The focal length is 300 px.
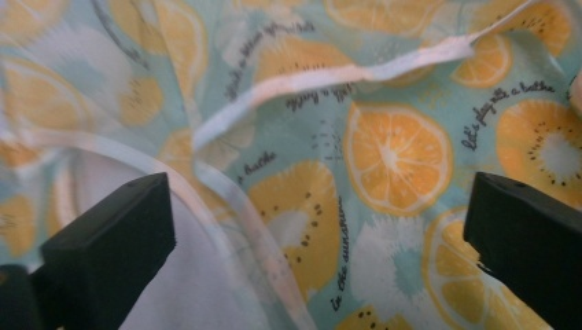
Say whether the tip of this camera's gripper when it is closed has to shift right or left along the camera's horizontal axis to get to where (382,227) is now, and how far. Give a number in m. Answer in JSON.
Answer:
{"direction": "right", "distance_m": 0.027}

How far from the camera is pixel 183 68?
0.522 ft

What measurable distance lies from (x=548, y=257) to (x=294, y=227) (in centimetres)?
7.8

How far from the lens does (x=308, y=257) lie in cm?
11.5

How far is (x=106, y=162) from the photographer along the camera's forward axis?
14.4 centimetres

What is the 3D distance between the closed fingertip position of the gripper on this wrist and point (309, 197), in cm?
1.3

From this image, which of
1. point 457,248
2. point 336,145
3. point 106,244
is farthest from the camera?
point 336,145

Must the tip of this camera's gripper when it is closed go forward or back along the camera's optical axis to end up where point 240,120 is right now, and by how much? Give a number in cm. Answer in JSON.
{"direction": "forward", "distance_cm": 3.0}

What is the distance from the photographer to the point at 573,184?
0.111 meters

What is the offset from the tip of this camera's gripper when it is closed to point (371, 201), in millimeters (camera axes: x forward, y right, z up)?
(7, 23, -8)

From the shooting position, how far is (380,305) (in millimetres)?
105

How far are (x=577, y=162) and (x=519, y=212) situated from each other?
70 millimetres

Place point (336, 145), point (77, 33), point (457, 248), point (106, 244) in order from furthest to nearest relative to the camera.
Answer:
1. point (77, 33)
2. point (336, 145)
3. point (457, 248)
4. point (106, 244)

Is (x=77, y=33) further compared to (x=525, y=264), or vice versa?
(x=77, y=33)

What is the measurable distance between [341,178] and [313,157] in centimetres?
1.5

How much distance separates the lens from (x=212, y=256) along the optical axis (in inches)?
4.77

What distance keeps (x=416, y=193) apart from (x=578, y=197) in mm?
58

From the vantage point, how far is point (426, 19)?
145 millimetres

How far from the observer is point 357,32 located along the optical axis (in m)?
0.149

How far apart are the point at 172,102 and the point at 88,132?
0.047 meters

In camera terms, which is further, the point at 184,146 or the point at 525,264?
the point at 184,146

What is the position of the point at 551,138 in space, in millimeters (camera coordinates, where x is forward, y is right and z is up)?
(118, 104, 11)

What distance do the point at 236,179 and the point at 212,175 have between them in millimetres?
12

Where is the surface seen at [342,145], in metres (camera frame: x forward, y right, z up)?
(0.128, 0.022, 0.008)

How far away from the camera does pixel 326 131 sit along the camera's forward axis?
13.2 cm

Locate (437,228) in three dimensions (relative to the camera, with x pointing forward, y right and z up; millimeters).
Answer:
(112, 55, -24)

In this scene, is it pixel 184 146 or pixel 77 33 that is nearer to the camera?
pixel 184 146
